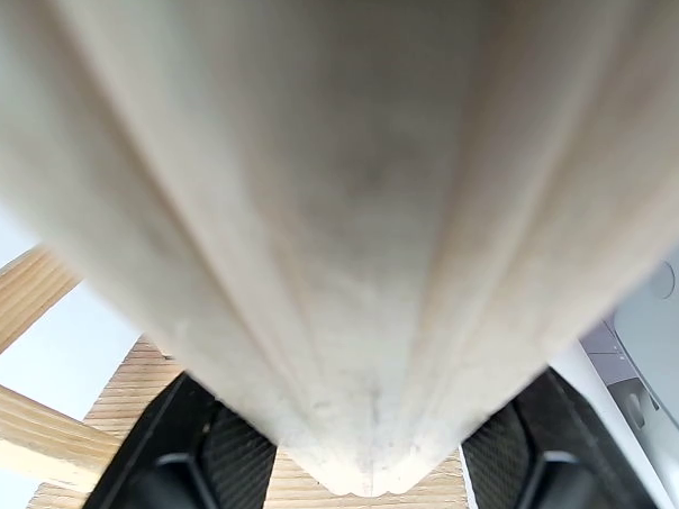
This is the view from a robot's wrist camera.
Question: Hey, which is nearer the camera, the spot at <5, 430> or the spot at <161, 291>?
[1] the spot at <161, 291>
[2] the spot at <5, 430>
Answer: 1

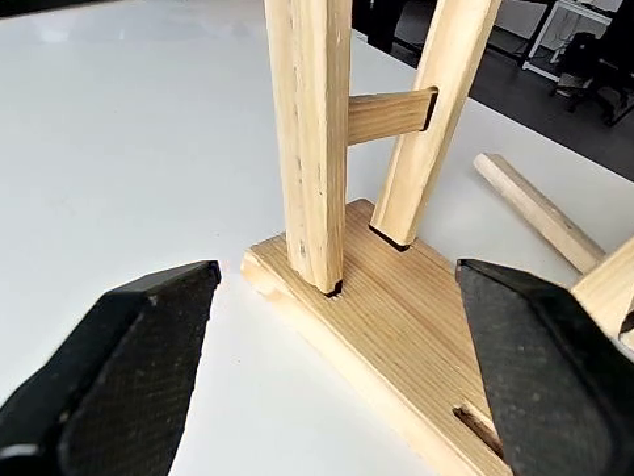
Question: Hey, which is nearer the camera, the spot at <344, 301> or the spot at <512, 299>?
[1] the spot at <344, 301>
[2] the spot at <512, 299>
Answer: 2

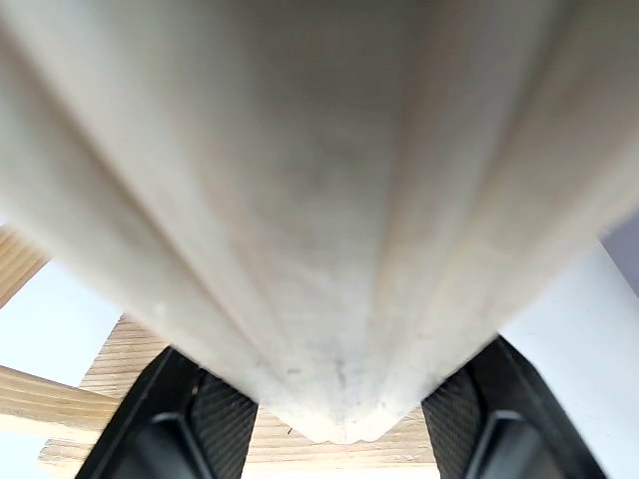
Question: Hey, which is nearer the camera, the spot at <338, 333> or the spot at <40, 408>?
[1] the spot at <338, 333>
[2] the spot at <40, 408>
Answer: 1

